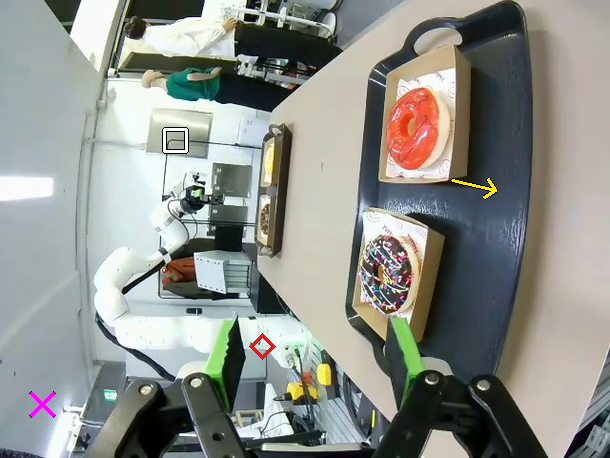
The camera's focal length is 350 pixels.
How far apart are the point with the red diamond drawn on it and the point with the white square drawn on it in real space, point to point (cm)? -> Going straight from the point with the red diamond drawn on it to the point with the white square drawn on it covers 376.2 cm.
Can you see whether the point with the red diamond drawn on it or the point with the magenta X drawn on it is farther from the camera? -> Out of the point with the red diamond drawn on it and the point with the magenta X drawn on it, the one further from the camera is the point with the magenta X drawn on it.
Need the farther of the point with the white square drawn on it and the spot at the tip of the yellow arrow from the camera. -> Measured from the camera, the farther of the point with the white square drawn on it and the spot at the tip of the yellow arrow is the point with the white square drawn on it.
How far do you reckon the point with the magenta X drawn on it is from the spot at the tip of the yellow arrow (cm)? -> distance from the point with the magenta X drawn on it to the spot at the tip of the yellow arrow is roughly 376.0 cm
